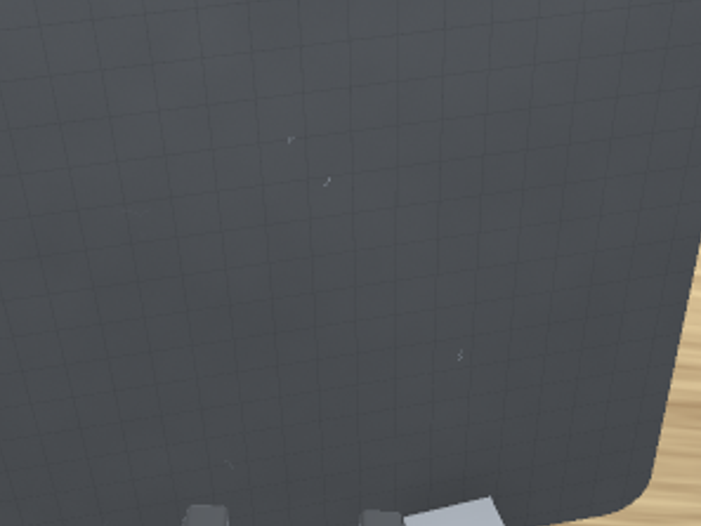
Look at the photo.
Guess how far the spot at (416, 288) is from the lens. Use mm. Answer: 273 millimetres
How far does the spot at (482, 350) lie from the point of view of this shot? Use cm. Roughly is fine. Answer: 29 centimetres
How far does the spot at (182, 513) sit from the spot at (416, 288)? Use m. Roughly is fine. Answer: 0.10 metres
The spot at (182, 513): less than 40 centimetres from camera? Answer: yes
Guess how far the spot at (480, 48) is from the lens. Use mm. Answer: 240 millimetres
